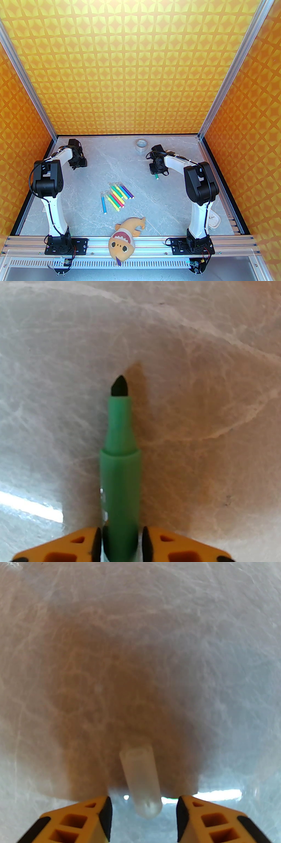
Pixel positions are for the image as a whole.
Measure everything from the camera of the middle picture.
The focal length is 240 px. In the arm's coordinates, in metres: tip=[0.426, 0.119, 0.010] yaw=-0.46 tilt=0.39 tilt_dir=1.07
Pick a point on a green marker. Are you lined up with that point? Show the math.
Green marker: at (120, 478)
Where the gripper would land: (120, 528)
Offset right in the picture ≈ 0.000 m
Offset up in the picture ≈ 0.027 m
Picture right, in the arm's axes = (cos(yaw), sin(yaw)) = (cos(-0.46), sin(-0.46)) = (0.896, -0.444)
Picture up, in the arm's axes = (-sin(yaw), cos(yaw)) = (0.444, 0.896)
Move = offset right × picture right + offset up × picture up = 0.000 × (0.896, -0.444) + 0.027 × (0.444, 0.896) = (0.012, 0.024) m
Goal = tip + move = (0.426, 0.119) + (0.012, 0.024) = (0.438, 0.143) m
Length of the move = √(0.012² + 0.024²) = 0.027 m
Lined up (within 0.02 m)? 0.027 ≥ 0.02, so no
